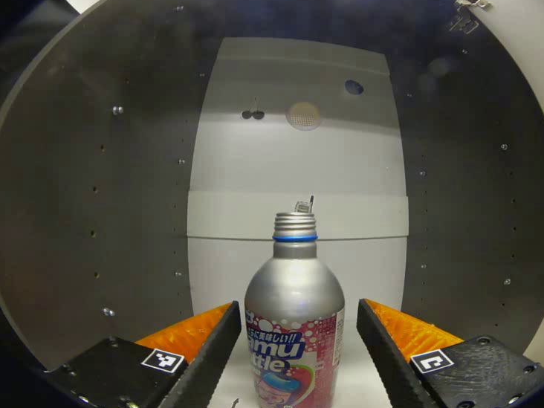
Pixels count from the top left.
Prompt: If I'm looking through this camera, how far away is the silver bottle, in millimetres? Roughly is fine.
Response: I'd estimate 104 millimeters.

